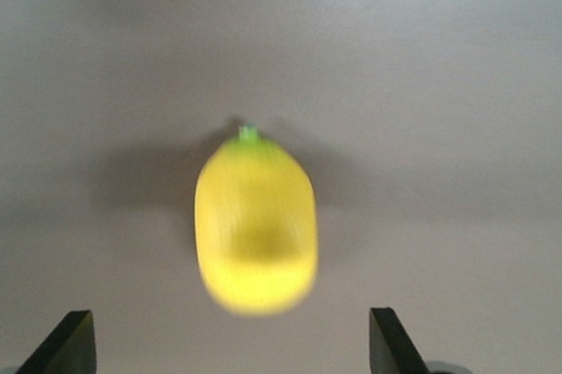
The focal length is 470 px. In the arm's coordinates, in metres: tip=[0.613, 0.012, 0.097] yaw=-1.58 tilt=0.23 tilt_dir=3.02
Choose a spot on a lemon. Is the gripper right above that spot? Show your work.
Lemon: at (254, 200)
Where the gripper would land: (240, 249)
Error right in the image ≈ 0.007 m
Error up in the image ≈ 0.021 m
Image right, in the arm's axes = (cos(yaw), sin(yaw)) = (cos(-1.58), sin(-1.58)) = (-0.009, -1.000)
Image up, in the arm's axes = (-sin(yaw), cos(yaw)) = (1.000, -0.009)
Move = error right · image right + error up · image up = 0.007 · (-0.009, -1.000) + 0.021 · (1.000, -0.009) = (0.021, -0.007) m
New position = tip + move = (0.613, 0.012) + (0.021, -0.007) = (0.634, 0.005) m
Distance to move = √(0.021² + (-0.007)²) = 0.022 m
Lined up (within 0.02 m)? 0.022 ≥ 0.02, so no
